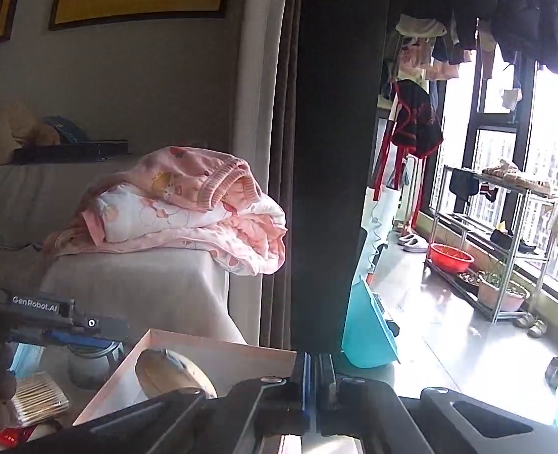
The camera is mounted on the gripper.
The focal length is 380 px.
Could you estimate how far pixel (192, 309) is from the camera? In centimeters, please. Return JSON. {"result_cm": 48.8}
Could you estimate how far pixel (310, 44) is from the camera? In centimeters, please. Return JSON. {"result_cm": 85.1}
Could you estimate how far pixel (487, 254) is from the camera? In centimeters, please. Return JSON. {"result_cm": 234.2}
